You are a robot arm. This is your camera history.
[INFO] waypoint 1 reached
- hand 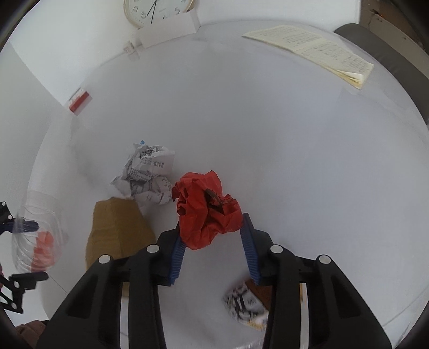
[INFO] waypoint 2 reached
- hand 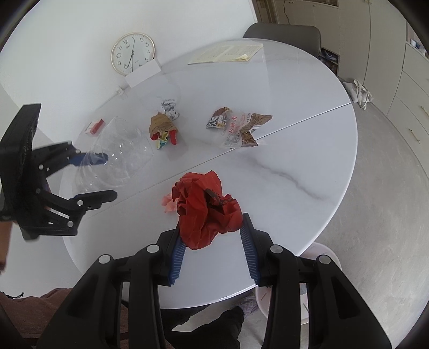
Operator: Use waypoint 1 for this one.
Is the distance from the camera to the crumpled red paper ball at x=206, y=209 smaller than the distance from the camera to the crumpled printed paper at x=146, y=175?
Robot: yes
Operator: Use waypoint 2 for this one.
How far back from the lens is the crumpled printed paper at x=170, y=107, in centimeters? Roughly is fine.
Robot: Estimated at 41 centimetres.
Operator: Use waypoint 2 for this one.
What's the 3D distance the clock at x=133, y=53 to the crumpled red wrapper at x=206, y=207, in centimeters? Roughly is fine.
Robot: 95 centimetres
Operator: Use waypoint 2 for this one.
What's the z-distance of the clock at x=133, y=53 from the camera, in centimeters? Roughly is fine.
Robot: 62 centimetres, roughly.
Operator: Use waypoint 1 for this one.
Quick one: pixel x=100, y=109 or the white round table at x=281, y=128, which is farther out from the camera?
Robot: Pixel x=100, y=109 is further.
